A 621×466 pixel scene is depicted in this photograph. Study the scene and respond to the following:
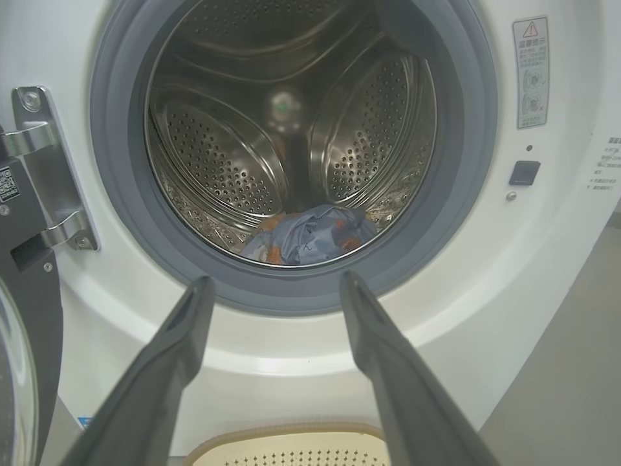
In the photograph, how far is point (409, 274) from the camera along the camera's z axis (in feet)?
1.118

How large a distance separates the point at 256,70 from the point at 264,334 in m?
0.394

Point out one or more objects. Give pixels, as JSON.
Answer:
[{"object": "steel drum", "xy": [222, 148]}]

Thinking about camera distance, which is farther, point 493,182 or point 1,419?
point 493,182

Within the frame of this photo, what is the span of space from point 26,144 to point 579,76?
0.414m

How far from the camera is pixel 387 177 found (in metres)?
0.634

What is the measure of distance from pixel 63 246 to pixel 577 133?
0.460m

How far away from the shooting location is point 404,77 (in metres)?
0.551

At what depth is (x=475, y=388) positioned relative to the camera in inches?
17.11

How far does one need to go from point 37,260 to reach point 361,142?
0.519 m

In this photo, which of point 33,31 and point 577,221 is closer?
point 33,31

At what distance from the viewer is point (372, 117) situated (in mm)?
578

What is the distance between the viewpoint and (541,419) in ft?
1.857

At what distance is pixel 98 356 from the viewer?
0.334 meters

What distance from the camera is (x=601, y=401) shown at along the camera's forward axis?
601 millimetres

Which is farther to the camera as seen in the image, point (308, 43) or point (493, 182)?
point (308, 43)

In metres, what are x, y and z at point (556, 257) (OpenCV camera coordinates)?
(0.240, 0.024, 0.327)

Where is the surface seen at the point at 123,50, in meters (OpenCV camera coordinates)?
(-0.128, -0.125, 0.202)
